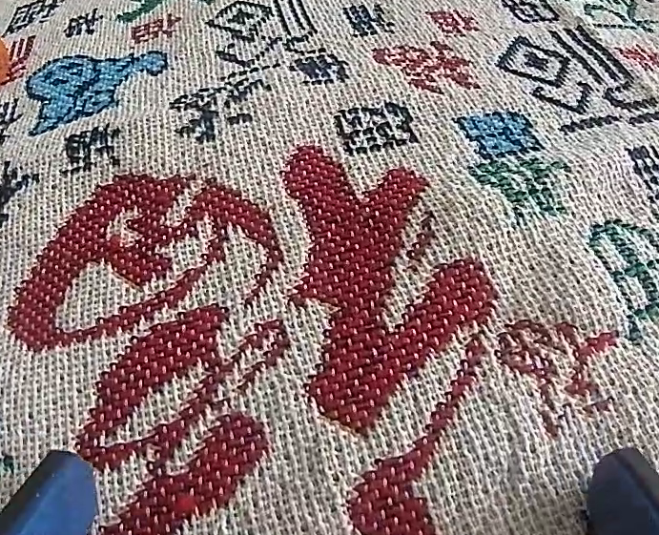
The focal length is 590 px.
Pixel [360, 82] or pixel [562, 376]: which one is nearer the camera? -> Pixel [562, 376].
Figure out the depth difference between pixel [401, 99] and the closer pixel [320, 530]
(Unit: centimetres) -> 8.0 centimeters.
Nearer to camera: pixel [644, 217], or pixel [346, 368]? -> Pixel [346, 368].
